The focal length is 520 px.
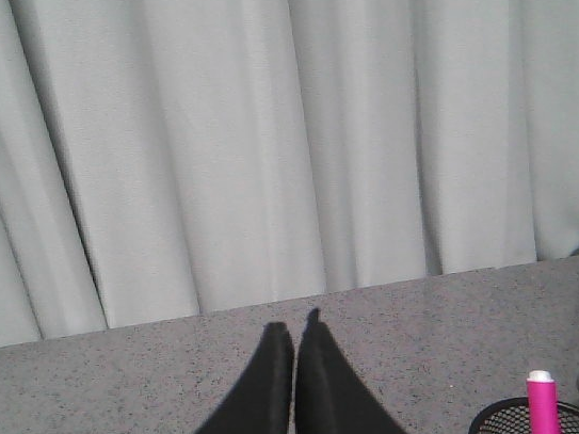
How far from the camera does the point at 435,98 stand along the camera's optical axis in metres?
0.616

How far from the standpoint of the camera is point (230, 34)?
55.4 centimetres

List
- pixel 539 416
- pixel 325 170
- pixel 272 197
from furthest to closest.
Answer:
pixel 325 170
pixel 272 197
pixel 539 416

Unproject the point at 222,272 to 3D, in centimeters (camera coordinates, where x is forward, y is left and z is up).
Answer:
(65.5, 8.3, -6.9)

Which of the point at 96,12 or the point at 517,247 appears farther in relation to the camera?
the point at 517,247

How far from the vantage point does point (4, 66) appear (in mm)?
500

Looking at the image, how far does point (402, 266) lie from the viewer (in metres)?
0.669

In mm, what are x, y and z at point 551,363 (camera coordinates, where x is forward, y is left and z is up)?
(503, -249, -139)

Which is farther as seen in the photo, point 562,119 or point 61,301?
point 562,119

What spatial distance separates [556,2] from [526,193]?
22.7cm

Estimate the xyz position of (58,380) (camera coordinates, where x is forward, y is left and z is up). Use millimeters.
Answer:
(539, 232, -164)

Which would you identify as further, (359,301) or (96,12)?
(359,301)

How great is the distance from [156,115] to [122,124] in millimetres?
41

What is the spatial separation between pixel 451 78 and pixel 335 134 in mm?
146

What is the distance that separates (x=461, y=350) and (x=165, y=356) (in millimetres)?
304

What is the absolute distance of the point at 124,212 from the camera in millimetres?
570

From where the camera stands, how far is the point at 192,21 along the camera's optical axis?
1.817 feet

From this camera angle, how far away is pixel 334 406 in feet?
0.259

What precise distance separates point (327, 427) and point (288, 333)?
0.032 m

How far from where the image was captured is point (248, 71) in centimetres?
54.2

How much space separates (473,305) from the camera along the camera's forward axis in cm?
60.5

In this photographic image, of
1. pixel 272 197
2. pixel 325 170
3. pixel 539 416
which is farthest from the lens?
pixel 325 170

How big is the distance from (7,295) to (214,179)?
256 mm
